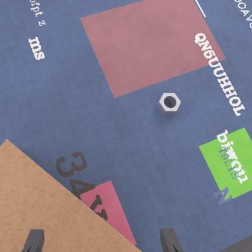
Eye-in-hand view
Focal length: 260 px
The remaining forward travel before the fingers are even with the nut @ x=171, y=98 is 0.13 metres.
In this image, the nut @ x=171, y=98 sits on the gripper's right.
